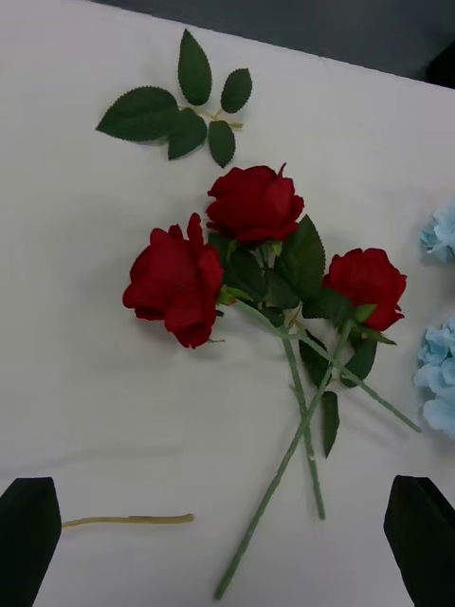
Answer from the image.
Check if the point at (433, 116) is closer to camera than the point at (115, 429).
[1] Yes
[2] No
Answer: 2
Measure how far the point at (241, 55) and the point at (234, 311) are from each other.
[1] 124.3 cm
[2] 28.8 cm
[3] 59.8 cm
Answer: 2
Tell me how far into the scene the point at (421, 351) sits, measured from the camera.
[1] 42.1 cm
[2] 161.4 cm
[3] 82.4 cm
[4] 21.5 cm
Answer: 1
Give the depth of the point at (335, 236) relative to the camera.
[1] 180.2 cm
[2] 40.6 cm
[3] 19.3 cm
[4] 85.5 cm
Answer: 2
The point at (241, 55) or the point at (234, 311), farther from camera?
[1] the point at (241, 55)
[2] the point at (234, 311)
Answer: 1
